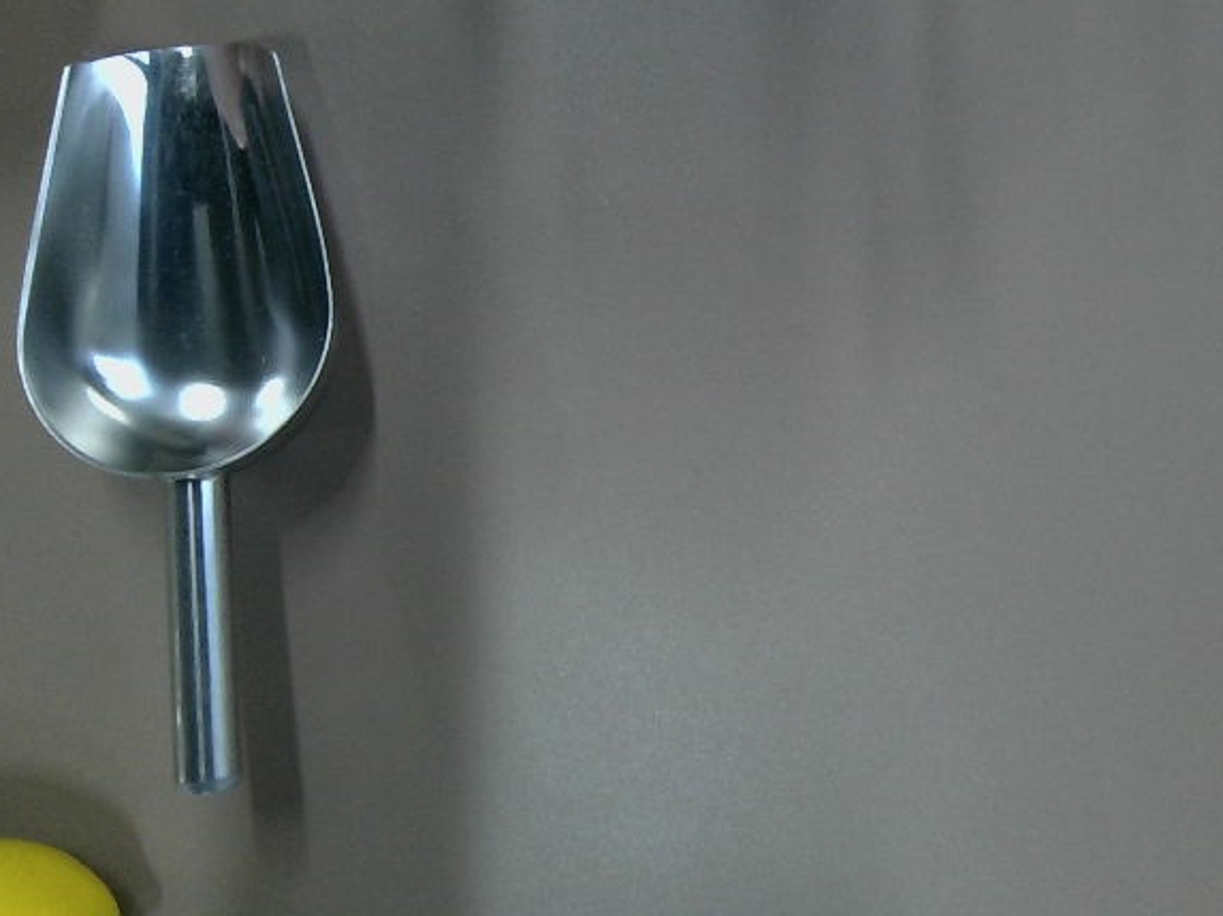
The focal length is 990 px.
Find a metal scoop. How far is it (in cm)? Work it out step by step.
Location: (180, 297)
Edge pixels: (24, 385), (283, 428)
Apparent span = sqrt((283 - 24)^2 + (428 - 385)^2) = 263 px
True span ≈ 7.9 cm
Depth = focal length * true span / apparent span = 990 * 7.9 / 263 = 29.7 cm
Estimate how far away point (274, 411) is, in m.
0.308
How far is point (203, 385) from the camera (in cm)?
30.7
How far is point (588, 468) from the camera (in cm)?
34.7
